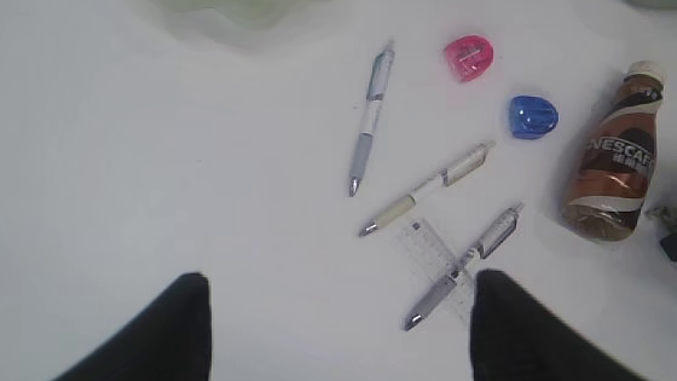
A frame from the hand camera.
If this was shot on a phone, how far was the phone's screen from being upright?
Roughly 75 degrees.
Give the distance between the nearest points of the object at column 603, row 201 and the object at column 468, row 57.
Roughly 0.102 m.
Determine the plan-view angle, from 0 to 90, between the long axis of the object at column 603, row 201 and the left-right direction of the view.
Roughly 64 degrees.
